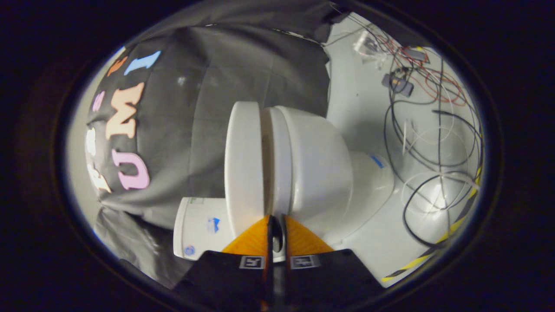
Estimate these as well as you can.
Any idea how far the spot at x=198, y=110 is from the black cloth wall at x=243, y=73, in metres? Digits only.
0.302
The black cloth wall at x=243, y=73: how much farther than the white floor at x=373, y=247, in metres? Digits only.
0.239
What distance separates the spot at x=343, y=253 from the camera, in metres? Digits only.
0.064
